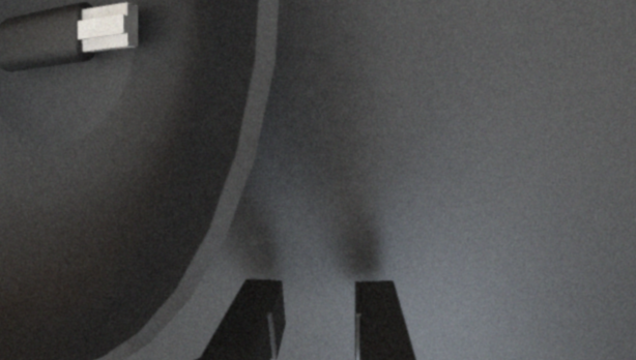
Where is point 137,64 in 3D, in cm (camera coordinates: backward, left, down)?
(-11.4, 5.2, -3.2)

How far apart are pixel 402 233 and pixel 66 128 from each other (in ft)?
0.356

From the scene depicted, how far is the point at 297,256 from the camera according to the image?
130mm

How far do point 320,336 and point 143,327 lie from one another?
0.074 meters

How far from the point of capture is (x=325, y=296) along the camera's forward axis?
5.26 inches

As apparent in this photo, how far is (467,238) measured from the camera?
0.125 metres

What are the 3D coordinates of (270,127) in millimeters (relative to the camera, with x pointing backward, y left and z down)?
(-121, 13, -15)

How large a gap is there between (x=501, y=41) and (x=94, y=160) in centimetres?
12.4

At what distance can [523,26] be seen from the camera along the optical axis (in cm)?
10.8

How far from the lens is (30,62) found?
10.6 cm

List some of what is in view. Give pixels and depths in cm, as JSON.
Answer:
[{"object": "bowl", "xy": [90, 148], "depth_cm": 12.2}, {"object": "plug", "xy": [62, 35], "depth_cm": 10.2}]

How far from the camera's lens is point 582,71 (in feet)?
0.360

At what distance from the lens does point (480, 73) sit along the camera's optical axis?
11.3 cm

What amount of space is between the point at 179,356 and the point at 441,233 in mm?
101

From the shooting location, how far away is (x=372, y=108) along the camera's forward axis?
0.386ft
